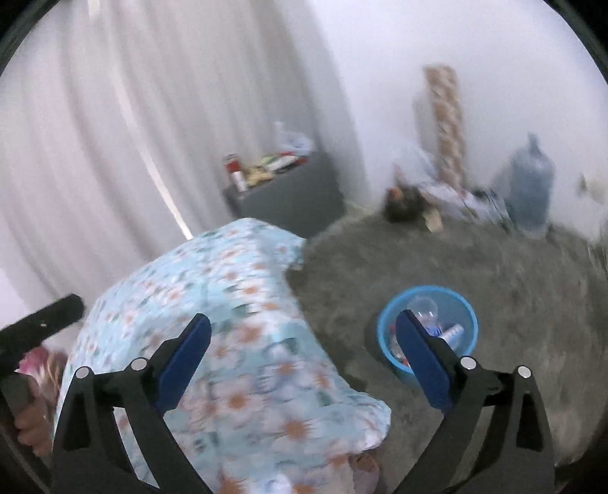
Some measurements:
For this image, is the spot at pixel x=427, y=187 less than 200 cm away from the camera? yes
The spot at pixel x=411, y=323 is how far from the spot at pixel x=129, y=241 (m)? 1.448
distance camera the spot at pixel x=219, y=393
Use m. 0.224
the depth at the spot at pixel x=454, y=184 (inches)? 43.7
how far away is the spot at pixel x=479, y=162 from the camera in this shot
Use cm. 101.8
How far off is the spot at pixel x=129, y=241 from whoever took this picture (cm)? 109.3
